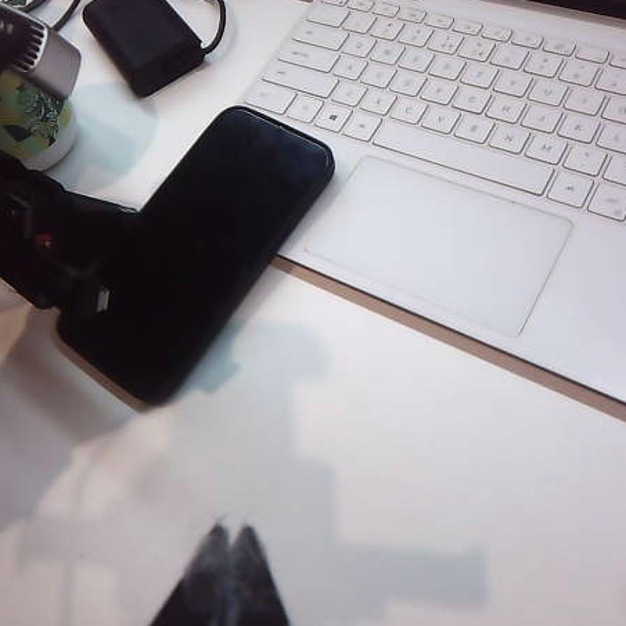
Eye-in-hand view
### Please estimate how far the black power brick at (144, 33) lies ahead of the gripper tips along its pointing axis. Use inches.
14.9

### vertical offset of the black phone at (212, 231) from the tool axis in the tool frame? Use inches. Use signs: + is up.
-2.6

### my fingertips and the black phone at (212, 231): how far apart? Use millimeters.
248

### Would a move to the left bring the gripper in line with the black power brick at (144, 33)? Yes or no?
Yes.

